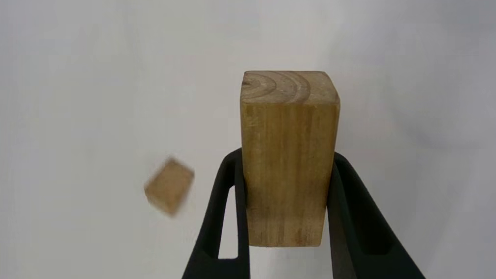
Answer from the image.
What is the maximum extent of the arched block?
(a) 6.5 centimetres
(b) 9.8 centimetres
a
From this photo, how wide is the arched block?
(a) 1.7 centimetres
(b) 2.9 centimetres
b
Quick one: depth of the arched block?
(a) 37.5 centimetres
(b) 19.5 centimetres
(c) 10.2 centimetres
c
